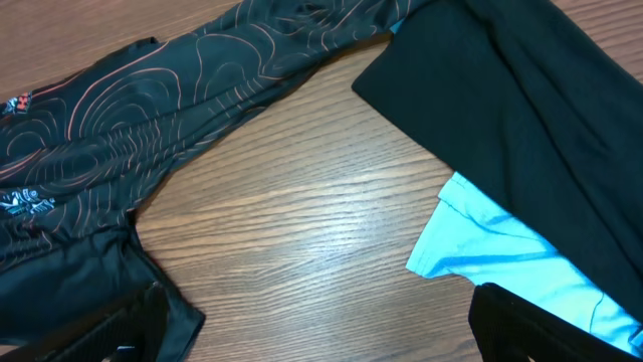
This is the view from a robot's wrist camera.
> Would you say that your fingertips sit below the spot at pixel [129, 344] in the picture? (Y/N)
N.
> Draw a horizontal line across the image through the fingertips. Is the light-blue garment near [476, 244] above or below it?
Above.
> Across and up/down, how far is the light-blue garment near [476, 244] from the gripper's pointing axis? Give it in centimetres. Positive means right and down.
13.9, 10.0
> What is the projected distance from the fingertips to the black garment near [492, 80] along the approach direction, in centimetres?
24.6
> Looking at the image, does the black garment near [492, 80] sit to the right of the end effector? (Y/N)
Y.
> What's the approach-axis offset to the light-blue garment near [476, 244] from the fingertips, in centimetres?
16.6
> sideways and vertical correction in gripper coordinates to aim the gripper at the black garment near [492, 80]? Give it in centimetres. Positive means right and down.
16.2, -2.9
